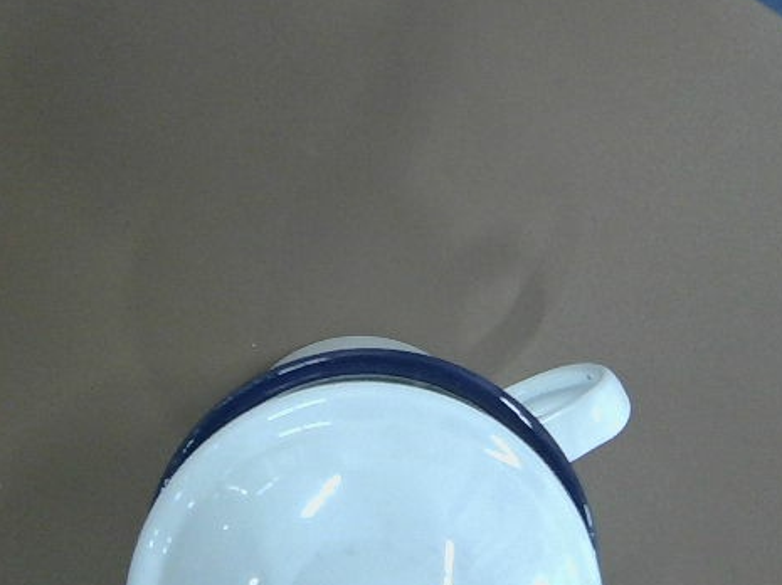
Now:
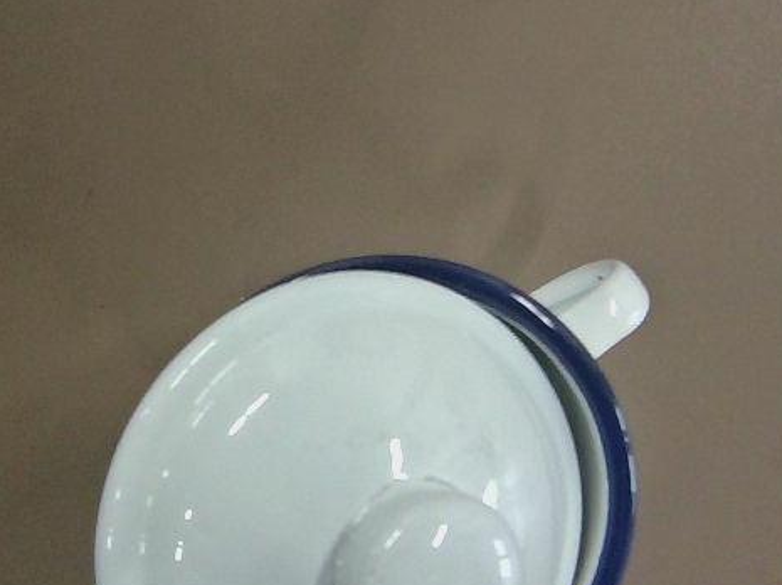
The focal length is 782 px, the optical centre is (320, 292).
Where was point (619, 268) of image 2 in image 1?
[607, 376]
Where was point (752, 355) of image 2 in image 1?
[720, 468]
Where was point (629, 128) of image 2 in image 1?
[637, 241]
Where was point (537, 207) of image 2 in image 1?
[540, 302]
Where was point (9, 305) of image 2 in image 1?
[36, 319]
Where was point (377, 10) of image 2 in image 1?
[419, 98]
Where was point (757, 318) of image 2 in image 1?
[730, 434]
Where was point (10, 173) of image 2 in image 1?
[56, 198]
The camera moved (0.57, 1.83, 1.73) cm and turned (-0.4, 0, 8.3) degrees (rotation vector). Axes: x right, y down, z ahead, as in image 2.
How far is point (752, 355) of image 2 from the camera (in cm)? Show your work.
In image 1: (720, 468)
Lens distortion: small
With the camera's turn undone = (720, 468) rotated by (0.4, 0, -8.3) degrees = (740, 403)
Parallax in y = 403 − 355 = 48 px
Pixels from centre = 403 − 292 = 111 px
Depth = (focal length × move down − pixels from centre × move ahead) ÷ parallax = (782 × 1.83 − 111 × 1.73) ÷ 48 = (1431.06 − 192.03) ÷ 48 = 1239.03 ÷ 48 = 25.8 cm
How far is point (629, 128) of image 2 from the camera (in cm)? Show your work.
In image 1: (637, 241)
Lens distortion: small
With the camera's turn undone = (637, 241) rotated by (0.4, 0, -8.3) degrees = (626, 190)
Parallax in y = 190 − 128 = 62 px
Pixels from centre = 190 − 292 = -102 px
Depth = (focal length × move down − pixels from centre × move ahead) ÷ parallax = (782 × 1.83 − (-102) × 1.73) ÷ 62 = (1431.06 − (-176.46)) ÷ 62 = 1607.52 ÷ 62 = 25.9 cm
